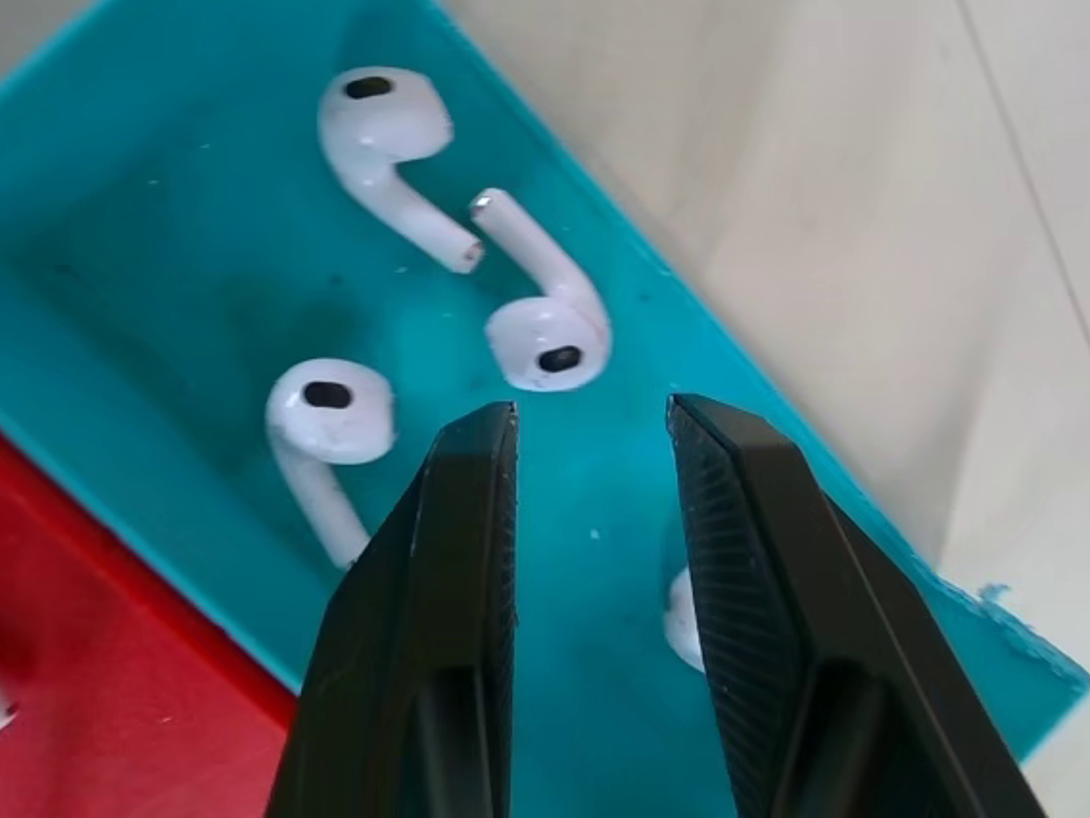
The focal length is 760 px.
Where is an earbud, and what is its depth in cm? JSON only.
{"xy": [384, 118], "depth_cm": 11.0}
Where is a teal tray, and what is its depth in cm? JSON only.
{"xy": [146, 358], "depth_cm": 11.9}
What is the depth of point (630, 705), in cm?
11.2
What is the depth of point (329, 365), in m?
0.116
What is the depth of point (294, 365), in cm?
12.6
